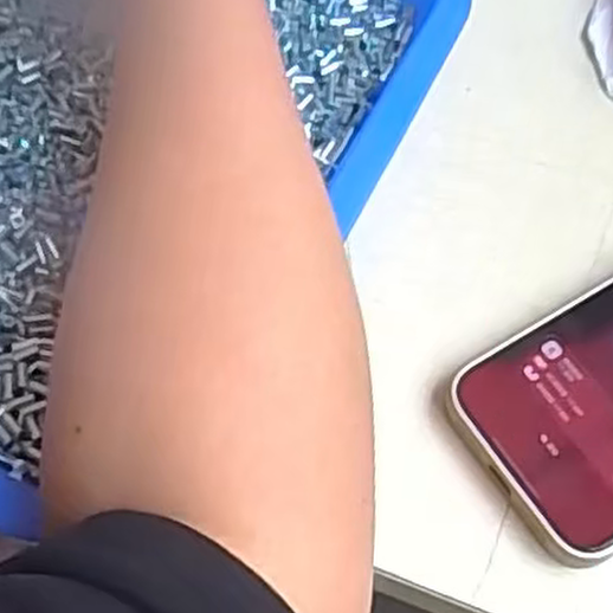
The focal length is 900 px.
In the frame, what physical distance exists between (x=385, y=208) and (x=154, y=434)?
18.0 centimetres

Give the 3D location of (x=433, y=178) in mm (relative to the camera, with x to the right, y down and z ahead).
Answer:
(53, -53, 372)

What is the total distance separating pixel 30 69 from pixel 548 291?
8.81 inches

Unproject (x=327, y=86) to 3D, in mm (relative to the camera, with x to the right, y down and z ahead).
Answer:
(9, -92, 384)

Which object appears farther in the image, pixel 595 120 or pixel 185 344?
pixel 595 120

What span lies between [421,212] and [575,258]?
63 mm

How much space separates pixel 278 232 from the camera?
236 mm

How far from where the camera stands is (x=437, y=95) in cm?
39.0

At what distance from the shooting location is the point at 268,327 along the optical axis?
22.1 centimetres

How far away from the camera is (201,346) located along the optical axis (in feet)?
0.71

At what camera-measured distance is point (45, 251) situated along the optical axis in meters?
0.33

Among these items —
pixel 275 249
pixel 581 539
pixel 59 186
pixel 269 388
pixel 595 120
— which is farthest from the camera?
pixel 595 120

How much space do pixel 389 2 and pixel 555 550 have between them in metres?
0.24

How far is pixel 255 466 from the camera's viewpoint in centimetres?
20.3

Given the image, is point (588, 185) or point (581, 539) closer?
point (581, 539)

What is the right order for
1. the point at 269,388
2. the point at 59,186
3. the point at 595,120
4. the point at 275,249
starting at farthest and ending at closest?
the point at 595,120 → the point at 59,186 → the point at 275,249 → the point at 269,388

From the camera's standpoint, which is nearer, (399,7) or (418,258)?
(418,258)

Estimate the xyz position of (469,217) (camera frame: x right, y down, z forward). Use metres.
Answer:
(0.065, -0.035, 0.359)

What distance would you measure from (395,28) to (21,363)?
0.692 feet

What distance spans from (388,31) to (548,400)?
0.18 metres

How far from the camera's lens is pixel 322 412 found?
217mm

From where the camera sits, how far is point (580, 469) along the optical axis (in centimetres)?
29.6

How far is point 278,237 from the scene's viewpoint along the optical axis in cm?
23.6
